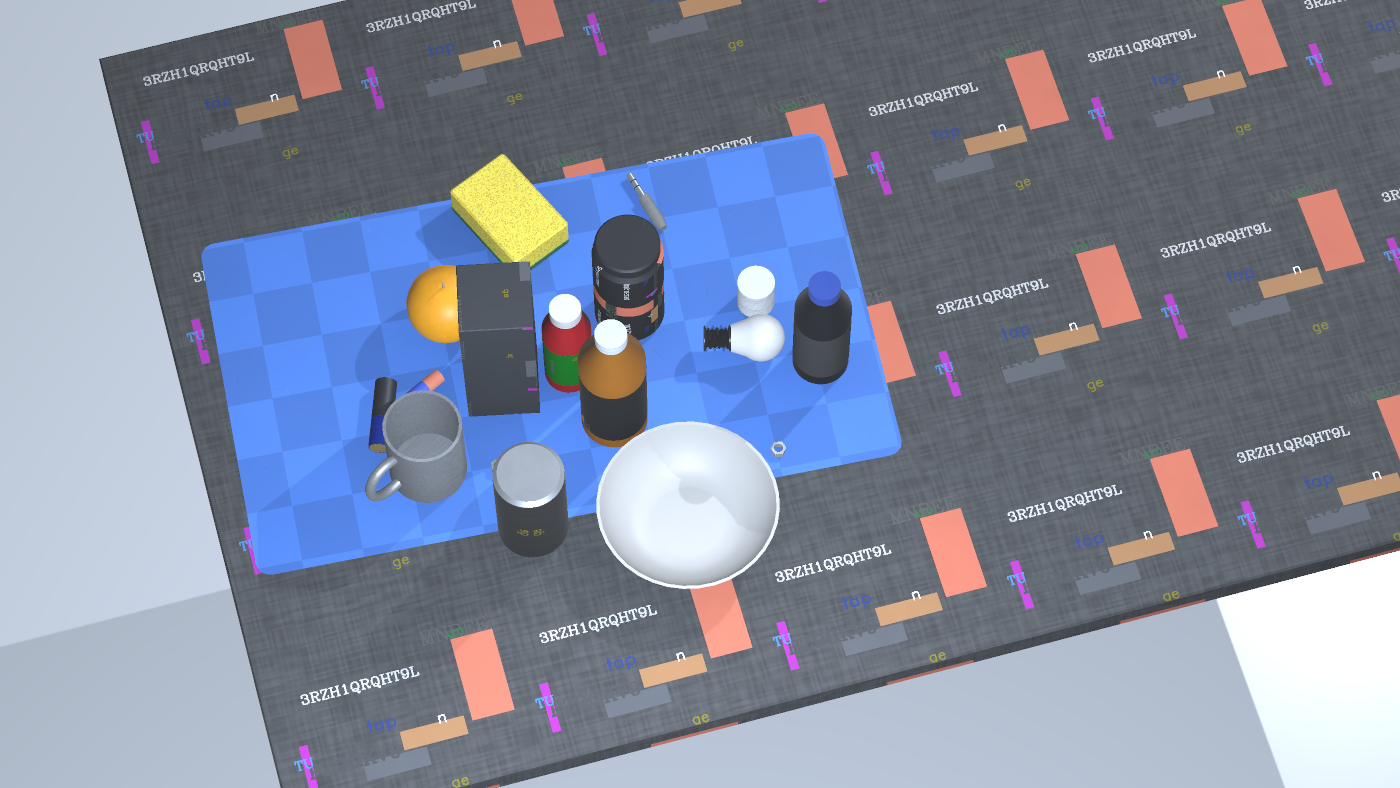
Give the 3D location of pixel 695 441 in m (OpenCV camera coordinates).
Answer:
(-0.004, 0.045, 3.806)

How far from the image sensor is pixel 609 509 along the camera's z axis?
377.4 cm

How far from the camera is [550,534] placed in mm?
3742

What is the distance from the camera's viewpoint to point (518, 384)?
378.9 centimetres

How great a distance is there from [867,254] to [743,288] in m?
0.14

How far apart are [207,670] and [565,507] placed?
1039 millimetres

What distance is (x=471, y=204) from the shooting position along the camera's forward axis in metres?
3.90

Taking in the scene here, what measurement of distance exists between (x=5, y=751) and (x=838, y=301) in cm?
134.9

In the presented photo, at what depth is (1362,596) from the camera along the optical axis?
4690 mm

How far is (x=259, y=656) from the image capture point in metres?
3.74

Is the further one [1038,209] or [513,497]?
[1038,209]

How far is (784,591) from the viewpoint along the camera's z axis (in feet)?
12.36

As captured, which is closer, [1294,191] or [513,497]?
[513,497]

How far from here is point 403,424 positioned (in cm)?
379.8

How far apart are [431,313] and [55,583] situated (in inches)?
41.15

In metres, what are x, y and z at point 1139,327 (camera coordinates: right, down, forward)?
(0.421, -0.064, 3.887)
